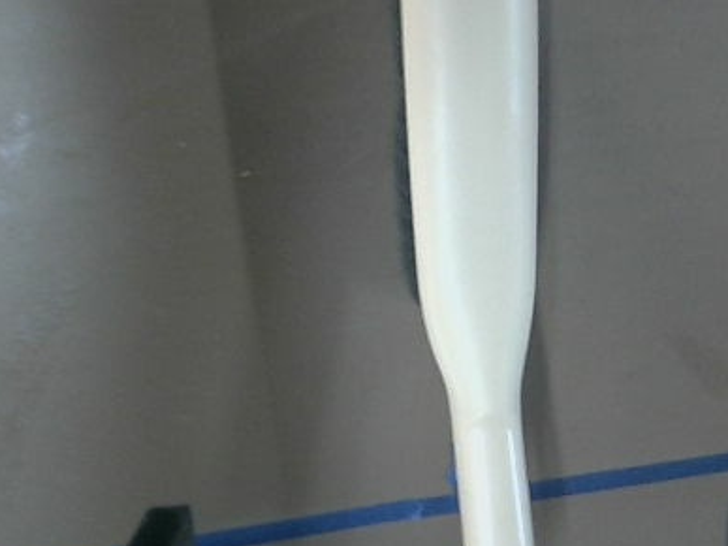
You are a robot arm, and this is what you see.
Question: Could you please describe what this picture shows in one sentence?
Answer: A close-up view shows a glossy cream-coloured object, with a wide part that tapers into a narrow handle-like end, lying across a blue line on a grey-brown surface.

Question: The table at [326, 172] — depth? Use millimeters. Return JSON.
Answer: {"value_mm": 310}

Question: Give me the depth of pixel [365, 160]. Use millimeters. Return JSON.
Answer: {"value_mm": 310}

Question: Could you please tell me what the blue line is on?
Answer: The grey-brown surface

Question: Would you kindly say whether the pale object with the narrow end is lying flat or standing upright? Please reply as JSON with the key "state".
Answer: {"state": "lying flat"}

